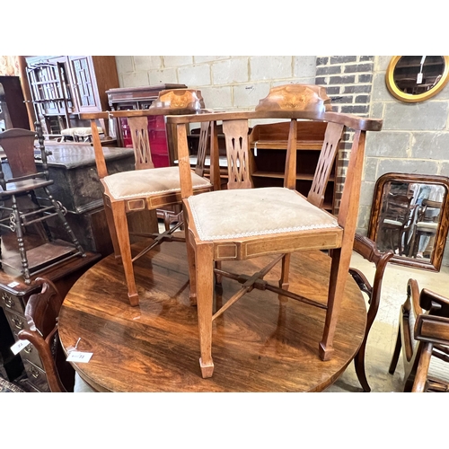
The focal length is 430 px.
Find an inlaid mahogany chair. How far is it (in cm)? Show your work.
Position in the image: (269, 208)
Edges: (210, 375), (310, 87)
Size in the image = √((310 − 210)² + (375 − 87)²) = 305 px
Actual size ≈ 94.5 cm
Distance = focal length × actual size ÷ size in the image = 430 × 94.5 ÷ 305 = 133.2 cm
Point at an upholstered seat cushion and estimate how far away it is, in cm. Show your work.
Position in the image: (254, 214)
Edges: (191, 210), (335, 219)
Size in the image = √((335 − 191)² + (219 − 210)²) = 144 px
Actual size ≈ 44.5 cm
Distance = focal length × actual size ÷ size in the image = 430 × 44.5 ÷ 144 = 132.9 cm
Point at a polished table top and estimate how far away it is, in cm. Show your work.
Position in the image: (237, 334)
Edges: (59, 326), (361, 334)
Size in the image = √((361 − 59)² + (334 − 326)²) = 302 px
Actual size ≈ 110.3 cm
Distance = focal length × actual size ÷ size in the image = 430 × 110.3 ÷ 302 = 157.0 cm
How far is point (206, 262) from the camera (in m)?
1.284
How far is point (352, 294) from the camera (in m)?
1.783
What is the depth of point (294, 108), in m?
1.587
